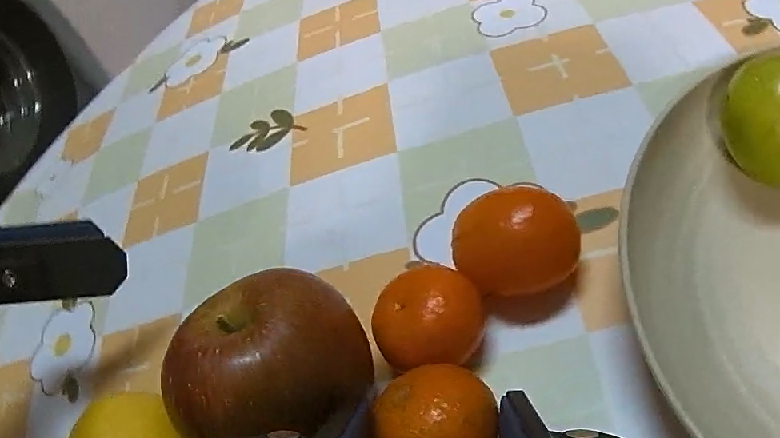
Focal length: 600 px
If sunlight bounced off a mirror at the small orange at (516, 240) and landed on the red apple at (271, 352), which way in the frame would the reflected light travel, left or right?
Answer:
Left
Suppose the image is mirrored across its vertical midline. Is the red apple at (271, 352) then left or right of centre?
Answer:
Right
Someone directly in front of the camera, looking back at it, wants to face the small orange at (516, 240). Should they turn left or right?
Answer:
Left
